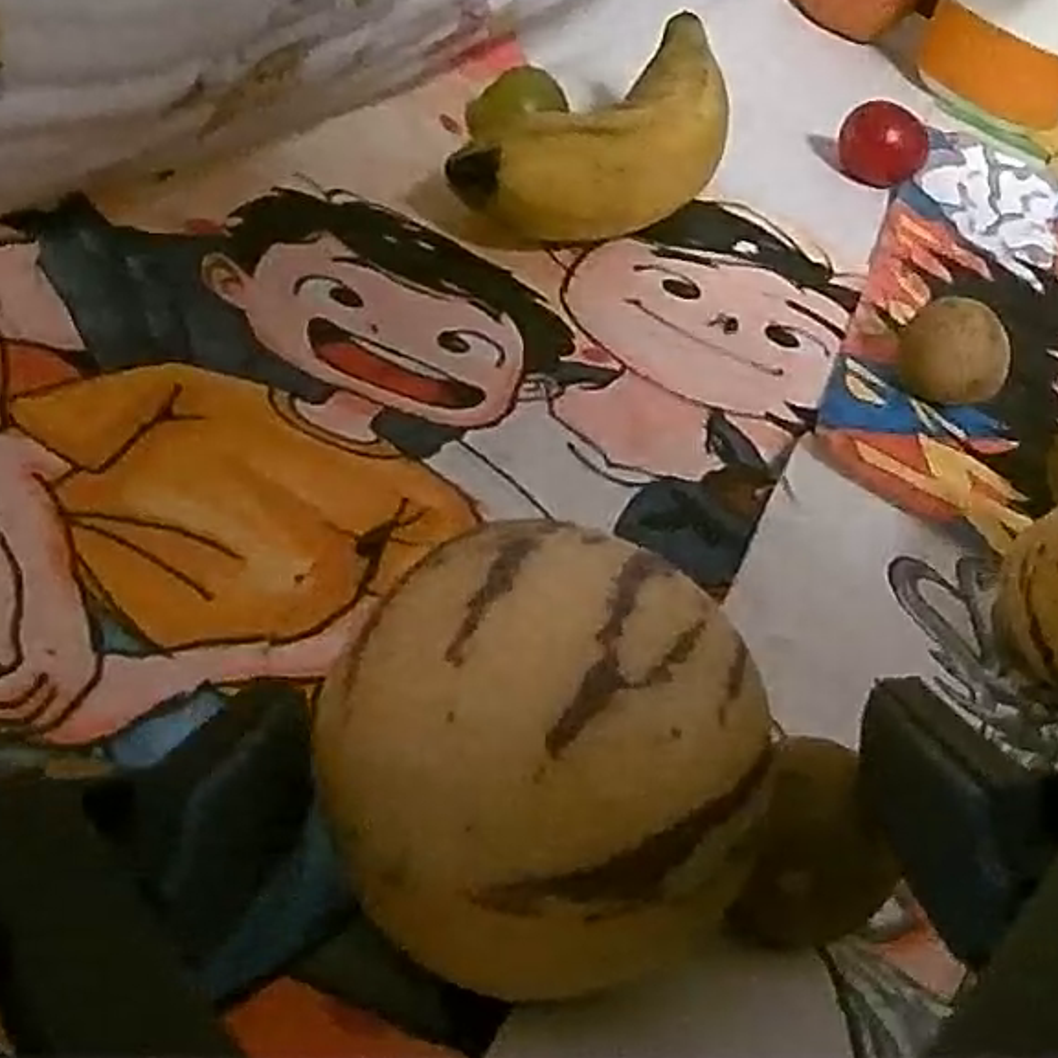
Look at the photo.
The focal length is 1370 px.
What's the camera depth reading for the striped pale melon near (539, 739)? About 13 cm from the camera.
Let me know whether the striped pale melon near (539, 739) exceeds 10 cm in width. no
Along the viewing direction, how far away is the kiwi near (825, 871)? The camera is 16 cm from the kiwi near (825, 871).
